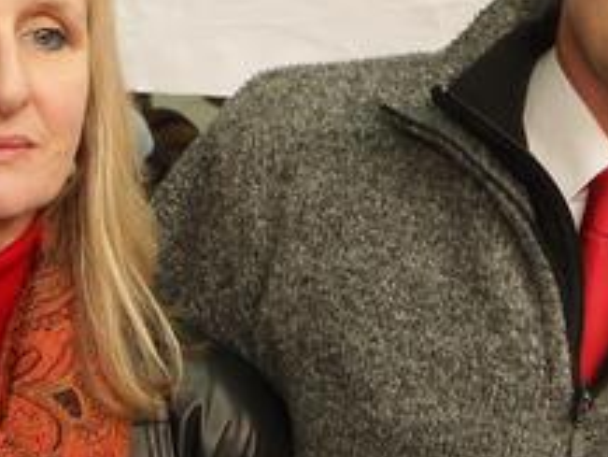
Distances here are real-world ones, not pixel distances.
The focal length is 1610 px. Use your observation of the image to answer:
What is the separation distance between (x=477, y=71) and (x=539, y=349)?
366 millimetres

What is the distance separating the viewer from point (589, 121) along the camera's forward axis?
6.36ft

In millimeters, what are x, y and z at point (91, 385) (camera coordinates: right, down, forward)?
(-243, 179, 1845)

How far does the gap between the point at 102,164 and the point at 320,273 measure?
297 mm

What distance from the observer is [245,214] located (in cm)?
199

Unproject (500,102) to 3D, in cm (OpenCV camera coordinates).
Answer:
(23, -15, 190)

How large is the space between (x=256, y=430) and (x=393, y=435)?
0.68 feet

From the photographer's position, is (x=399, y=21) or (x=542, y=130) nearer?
(x=542, y=130)

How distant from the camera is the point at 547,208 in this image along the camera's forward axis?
183cm

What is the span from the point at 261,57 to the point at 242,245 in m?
1.09

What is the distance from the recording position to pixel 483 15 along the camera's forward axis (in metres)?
2.07

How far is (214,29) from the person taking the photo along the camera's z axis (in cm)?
302

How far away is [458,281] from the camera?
5.99 feet

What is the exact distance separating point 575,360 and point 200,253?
21.9 inches

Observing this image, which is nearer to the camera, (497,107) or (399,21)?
(497,107)

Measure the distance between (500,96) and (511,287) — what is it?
0.25m

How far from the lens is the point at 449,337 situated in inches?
70.6

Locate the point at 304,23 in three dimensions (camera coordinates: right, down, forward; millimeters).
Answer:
(0, -384, 3010)

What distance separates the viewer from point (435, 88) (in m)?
1.90

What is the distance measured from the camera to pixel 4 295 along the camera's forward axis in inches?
74.7
